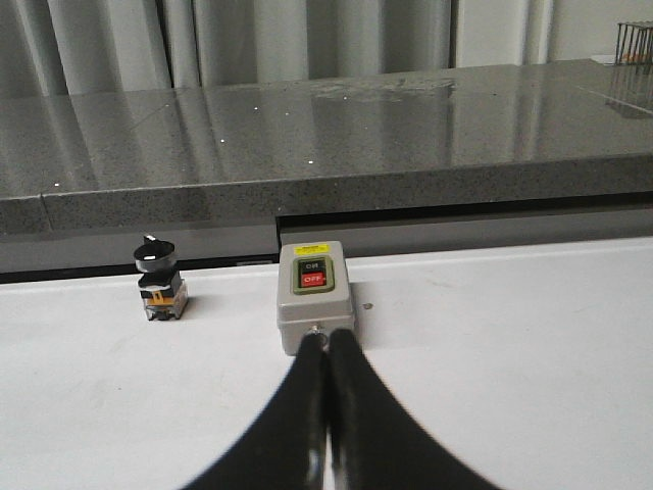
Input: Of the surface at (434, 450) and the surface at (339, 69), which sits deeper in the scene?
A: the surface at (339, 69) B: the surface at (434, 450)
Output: A: the surface at (339, 69)
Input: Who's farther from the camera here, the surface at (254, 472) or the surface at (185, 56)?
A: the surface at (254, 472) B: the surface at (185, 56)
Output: B: the surface at (185, 56)
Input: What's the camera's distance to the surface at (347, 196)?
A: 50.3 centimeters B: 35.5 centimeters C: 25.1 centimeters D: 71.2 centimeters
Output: A: 50.3 centimeters
